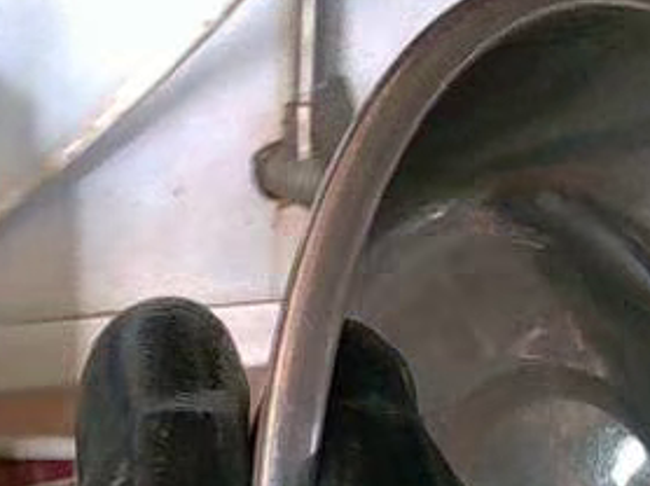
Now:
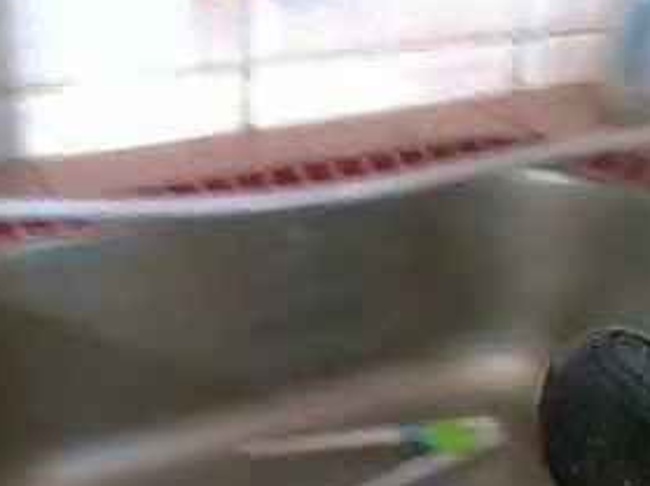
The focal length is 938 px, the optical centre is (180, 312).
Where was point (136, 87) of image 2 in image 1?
hidden
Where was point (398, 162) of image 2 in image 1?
hidden
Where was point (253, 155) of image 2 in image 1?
hidden
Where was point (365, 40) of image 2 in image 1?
hidden
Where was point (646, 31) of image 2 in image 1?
out of view
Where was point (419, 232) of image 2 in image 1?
hidden
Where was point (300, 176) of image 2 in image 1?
hidden
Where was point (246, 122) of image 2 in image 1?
hidden
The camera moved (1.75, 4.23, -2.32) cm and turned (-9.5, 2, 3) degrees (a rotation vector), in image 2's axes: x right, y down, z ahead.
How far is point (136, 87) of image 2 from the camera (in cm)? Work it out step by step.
Match in image 1: hidden, so can't triangulate
Depth: about 51.4 cm
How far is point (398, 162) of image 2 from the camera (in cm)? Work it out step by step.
Match in image 1: hidden, so can't triangulate
Depth: about 50.5 cm
